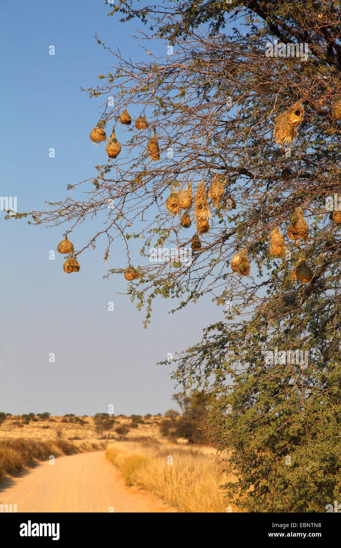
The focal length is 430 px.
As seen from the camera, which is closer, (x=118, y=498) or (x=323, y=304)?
(x=323, y=304)

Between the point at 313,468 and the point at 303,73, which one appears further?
the point at 303,73

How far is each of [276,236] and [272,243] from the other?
9 cm

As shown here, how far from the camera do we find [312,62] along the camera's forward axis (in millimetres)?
6043

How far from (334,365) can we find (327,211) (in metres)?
1.95

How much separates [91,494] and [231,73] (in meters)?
11.3

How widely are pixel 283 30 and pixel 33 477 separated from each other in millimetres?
16408

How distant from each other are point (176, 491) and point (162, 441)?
27047 mm

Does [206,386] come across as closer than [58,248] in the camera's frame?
No

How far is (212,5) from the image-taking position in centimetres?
639

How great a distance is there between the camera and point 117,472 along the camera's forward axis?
1698cm

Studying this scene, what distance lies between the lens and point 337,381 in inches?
215

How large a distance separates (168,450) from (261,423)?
16.2m

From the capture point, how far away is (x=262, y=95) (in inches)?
238

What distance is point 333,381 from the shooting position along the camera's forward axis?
5.43 meters

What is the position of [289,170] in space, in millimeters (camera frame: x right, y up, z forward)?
(1754, 1516, 6359)

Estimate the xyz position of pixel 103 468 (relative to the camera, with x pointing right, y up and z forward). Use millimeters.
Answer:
(-2999, -8732, 19406)

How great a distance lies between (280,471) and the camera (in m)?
5.09

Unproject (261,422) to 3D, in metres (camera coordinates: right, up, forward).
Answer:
(1.15, -1.88, 5.46)

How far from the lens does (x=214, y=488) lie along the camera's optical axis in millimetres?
8930

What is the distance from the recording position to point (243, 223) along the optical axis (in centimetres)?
623
